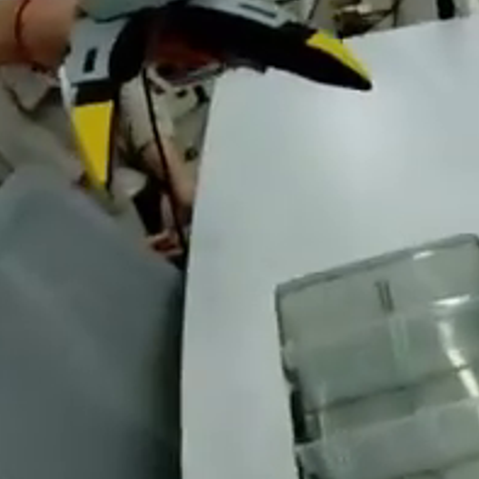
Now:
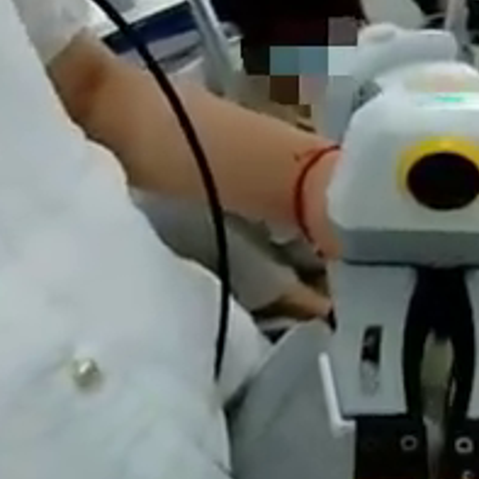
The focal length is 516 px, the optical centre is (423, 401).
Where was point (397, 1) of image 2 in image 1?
hidden
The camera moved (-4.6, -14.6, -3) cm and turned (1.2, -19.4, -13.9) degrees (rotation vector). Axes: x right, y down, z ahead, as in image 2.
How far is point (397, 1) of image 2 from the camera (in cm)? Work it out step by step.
Match in image 1: hidden, so can't triangulate
Estimated depth ≈ 305.1 cm
